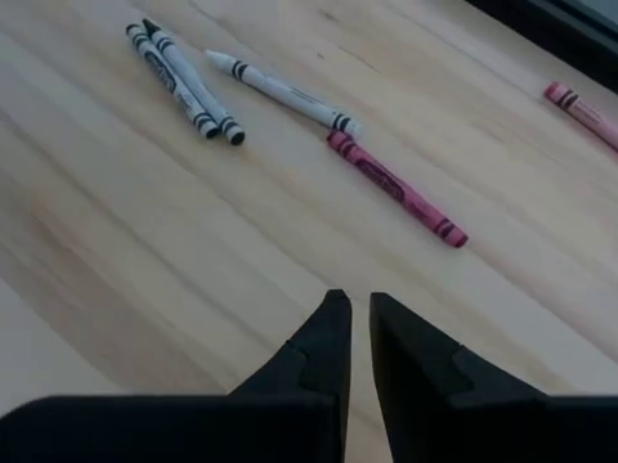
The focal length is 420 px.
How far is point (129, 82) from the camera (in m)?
0.21
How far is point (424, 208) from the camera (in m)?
0.20
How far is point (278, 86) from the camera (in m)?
0.21
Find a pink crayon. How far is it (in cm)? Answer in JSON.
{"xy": [616, 136], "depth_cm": 21.4}
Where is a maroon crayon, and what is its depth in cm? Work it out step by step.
Location: (397, 188)
Edges: (329, 133), (464, 245)
Size in the image = sqrt((464 - 329)**2 + (245 - 133)**2) = 175 px
True size ~ 8.3 cm
Depth = focal length * true size / size in the image = 420 * 8.3 / 175 = 19.9 cm
